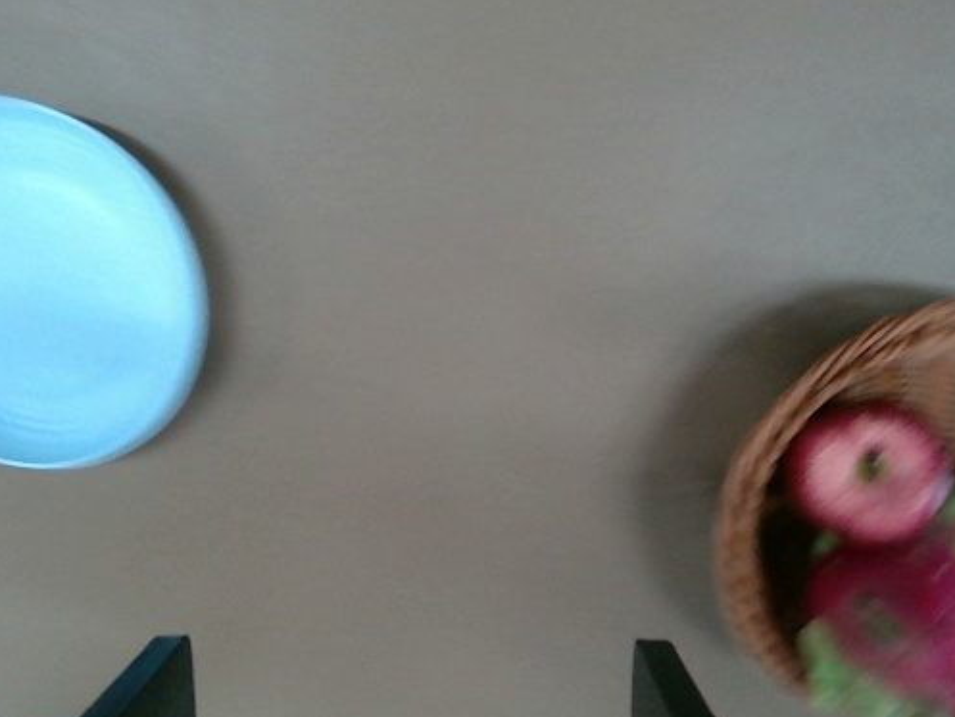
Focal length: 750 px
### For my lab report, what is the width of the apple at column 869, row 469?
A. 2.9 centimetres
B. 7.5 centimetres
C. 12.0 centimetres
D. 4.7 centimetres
B. 7.5 centimetres

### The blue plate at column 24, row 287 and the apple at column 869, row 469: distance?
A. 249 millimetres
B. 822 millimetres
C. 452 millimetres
C. 452 millimetres

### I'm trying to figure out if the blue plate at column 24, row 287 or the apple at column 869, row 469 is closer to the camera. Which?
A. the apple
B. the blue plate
A. the apple

